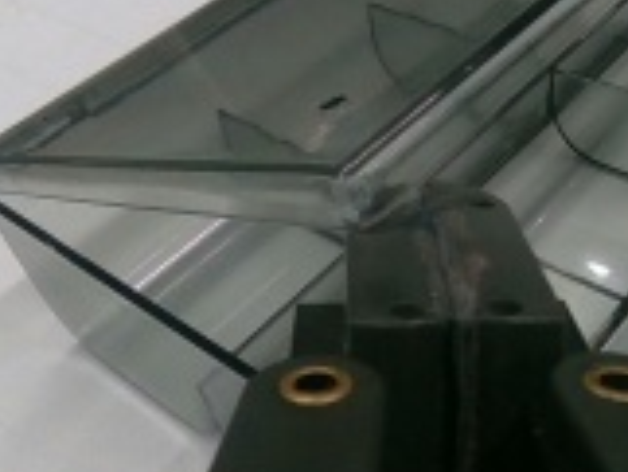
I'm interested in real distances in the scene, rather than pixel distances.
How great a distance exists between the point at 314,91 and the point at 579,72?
7.3cm

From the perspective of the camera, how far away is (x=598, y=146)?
22.2cm

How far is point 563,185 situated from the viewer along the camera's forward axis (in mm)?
215

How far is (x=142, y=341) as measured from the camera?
161 millimetres

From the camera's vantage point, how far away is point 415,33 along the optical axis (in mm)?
243

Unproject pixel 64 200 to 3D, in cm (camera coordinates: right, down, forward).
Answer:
(-5.1, -0.7, 18.0)

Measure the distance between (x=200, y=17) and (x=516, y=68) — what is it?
3.97 inches

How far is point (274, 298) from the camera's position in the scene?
0.669 feet

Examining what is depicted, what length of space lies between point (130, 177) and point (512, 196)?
0.325ft

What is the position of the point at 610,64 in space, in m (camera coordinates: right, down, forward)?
(0.086, -0.049, 0.244)

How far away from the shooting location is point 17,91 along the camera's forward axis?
0.966ft

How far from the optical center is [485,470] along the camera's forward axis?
7.9 cm

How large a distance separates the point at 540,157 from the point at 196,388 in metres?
0.12

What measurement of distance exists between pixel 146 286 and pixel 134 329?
5.4 cm

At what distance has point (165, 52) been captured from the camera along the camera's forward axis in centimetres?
20.2

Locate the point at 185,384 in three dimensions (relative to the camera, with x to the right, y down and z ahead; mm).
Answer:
(-24, 28, 160)

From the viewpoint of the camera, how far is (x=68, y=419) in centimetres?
18.9
